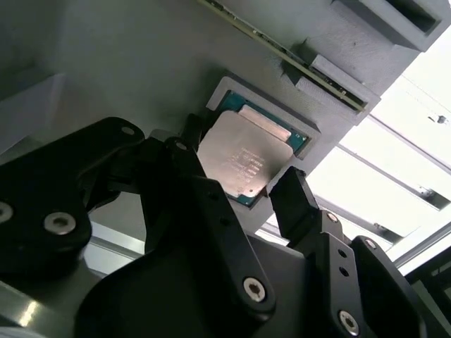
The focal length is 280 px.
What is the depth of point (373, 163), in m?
0.171
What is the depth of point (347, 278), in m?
0.081
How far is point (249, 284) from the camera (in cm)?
6.2
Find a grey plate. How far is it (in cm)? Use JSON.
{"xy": [242, 156], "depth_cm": 14.4}
